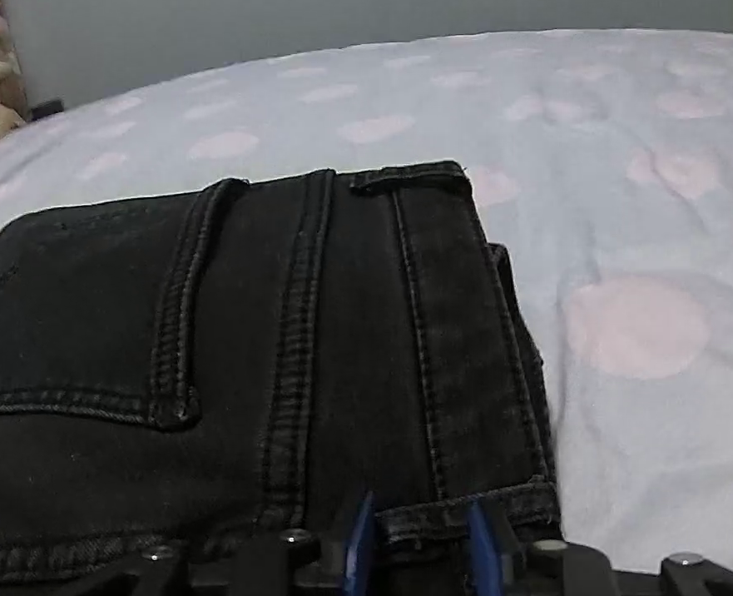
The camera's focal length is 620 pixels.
- Am I right that the spot at pixel [281, 134] is closer to the camera than the spot at pixel [418, 579], or not? Reply YES or NO.
- NO
- Given the spot at pixel [458, 145] and the spot at pixel [106, 52], return the one closer to the camera. Reply in plain English.
- Between the spot at pixel [458, 145] and the spot at pixel [106, 52], the lens is nearest to the spot at pixel [458, 145].
- Okay, the spot at pixel [155, 386] versus the spot at pixel [139, 63]: which one's closer to the camera? Reply in plain English.
- In the comparison between the spot at pixel [155, 386] and the spot at pixel [139, 63], the closer to the camera is the spot at pixel [155, 386].
- At what distance from the camera does the spot at pixel [354, 32] appear? Roughly is fine. Reply in plain English.
- The estimated depth of the spot at pixel [354, 32] from the camera is 1.64 m.
